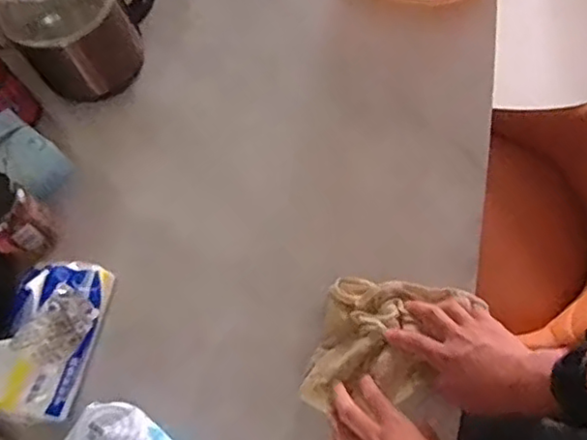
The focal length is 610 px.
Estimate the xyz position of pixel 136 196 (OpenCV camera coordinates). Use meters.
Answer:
(-0.200, -0.034, 0.843)

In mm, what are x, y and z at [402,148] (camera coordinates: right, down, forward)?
(150, -98, 809)

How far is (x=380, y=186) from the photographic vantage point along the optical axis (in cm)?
82.3

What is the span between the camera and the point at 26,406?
2.295 feet

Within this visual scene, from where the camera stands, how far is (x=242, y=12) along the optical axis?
3.029 feet

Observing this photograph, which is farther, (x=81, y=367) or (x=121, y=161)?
(x=121, y=161)

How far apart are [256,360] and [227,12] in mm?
516

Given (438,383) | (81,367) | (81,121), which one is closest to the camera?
(438,383)

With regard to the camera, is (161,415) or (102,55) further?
(102,55)

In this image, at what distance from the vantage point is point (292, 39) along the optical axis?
0.89 meters

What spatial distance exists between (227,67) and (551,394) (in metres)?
0.62

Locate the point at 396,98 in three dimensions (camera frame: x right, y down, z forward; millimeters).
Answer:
(141, -166, 802)

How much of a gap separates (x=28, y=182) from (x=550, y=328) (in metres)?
0.75

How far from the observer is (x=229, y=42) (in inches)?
35.71

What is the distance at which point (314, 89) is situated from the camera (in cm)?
85.0

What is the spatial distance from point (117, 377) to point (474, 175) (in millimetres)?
494

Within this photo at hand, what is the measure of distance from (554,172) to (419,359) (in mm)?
565

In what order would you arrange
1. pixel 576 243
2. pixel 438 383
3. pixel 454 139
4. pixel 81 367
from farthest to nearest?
pixel 576 243, pixel 454 139, pixel 81 367, pixel 438 383

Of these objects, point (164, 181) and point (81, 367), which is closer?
point (81, 367)

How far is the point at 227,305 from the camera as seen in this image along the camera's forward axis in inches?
31.58

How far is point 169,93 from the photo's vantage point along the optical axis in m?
0.89

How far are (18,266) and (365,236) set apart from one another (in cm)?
42.3

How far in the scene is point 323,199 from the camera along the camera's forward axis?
2.740 feet
